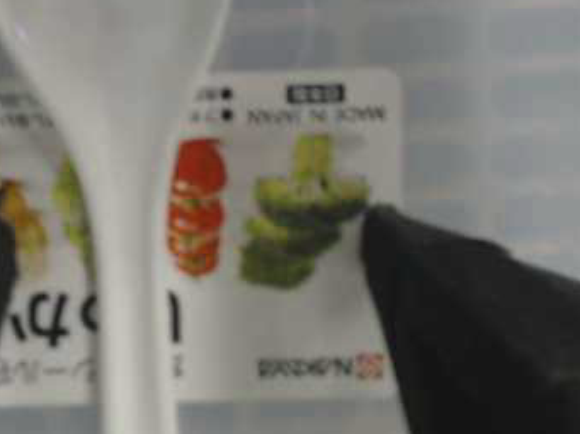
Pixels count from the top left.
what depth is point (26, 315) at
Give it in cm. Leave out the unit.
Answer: 16.7
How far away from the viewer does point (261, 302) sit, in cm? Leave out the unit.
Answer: 17.0
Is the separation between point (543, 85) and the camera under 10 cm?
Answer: no
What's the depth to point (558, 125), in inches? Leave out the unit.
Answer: 6.9
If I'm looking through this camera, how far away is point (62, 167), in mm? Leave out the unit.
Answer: 164
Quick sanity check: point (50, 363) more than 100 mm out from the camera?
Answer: yes
